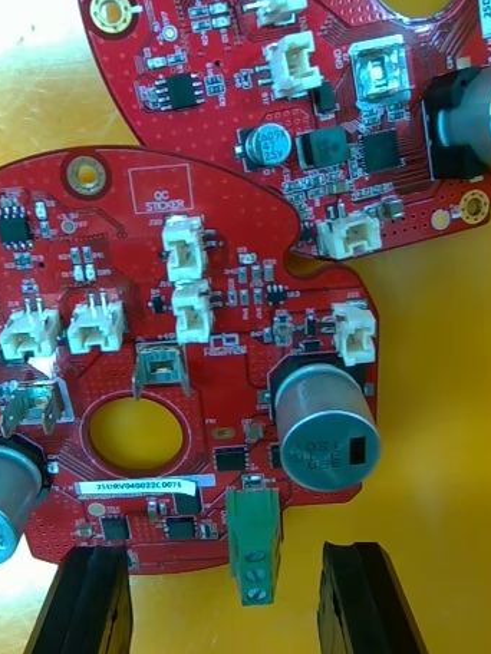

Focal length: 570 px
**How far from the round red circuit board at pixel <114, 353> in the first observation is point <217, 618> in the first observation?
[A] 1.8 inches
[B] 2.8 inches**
[B] 2.8 inches

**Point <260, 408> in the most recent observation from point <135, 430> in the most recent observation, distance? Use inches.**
1.0 inches.

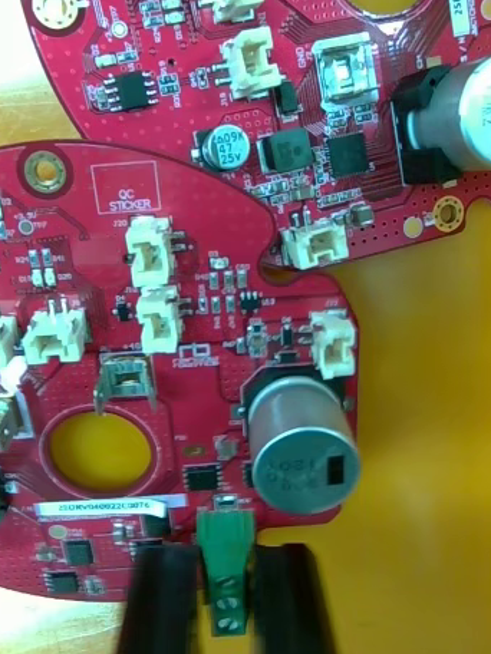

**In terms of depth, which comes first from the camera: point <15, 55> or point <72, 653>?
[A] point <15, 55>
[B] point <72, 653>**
[A] point <15, 55>

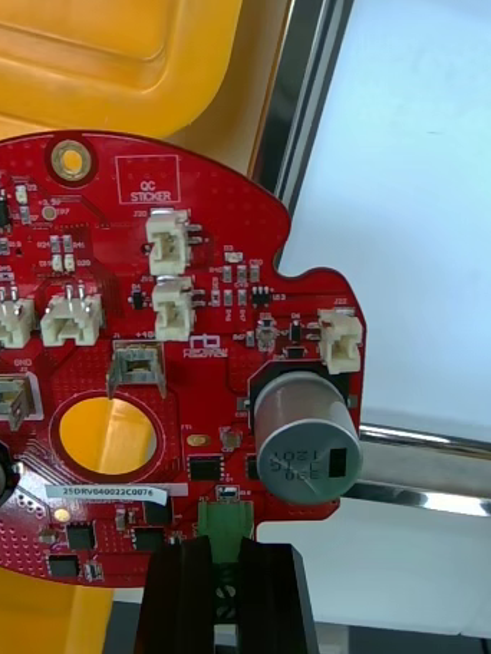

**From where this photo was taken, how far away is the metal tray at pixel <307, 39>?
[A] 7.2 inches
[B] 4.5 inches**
[A] 7.2 inches

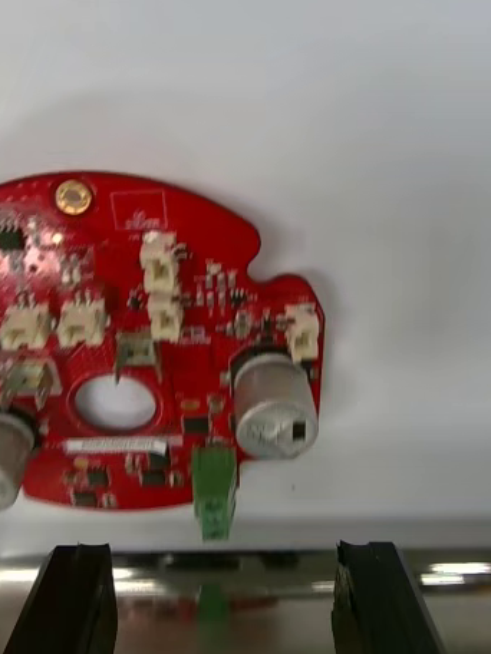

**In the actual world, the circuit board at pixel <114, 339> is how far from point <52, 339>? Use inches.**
0.5 inches.

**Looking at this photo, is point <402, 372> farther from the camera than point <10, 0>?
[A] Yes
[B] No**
[A] Yes

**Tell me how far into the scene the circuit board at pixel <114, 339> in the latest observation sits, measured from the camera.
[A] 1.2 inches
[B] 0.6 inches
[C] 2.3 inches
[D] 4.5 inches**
[D] 4.5 inches

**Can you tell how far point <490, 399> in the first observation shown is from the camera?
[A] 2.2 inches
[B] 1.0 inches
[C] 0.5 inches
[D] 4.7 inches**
[D] 4.7 inches

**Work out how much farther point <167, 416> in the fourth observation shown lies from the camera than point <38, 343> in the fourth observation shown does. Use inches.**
0.8 inches.

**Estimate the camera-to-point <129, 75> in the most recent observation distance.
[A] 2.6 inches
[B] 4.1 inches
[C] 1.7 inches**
[B] 4.1 inches

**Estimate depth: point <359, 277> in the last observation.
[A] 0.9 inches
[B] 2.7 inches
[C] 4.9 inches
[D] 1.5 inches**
[C] 4.9 inches

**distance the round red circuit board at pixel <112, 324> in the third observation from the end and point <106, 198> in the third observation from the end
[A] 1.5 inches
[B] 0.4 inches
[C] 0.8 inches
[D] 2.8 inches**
[C] 0.8 inches

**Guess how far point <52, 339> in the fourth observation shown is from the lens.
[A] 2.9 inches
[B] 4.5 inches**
[B] 4.5 inches

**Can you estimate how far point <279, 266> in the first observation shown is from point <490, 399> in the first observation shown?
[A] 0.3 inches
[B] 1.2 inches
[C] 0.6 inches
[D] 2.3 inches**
[D] 2.3 inches

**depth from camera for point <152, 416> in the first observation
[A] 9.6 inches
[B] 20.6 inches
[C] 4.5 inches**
[C] 4.5 inches

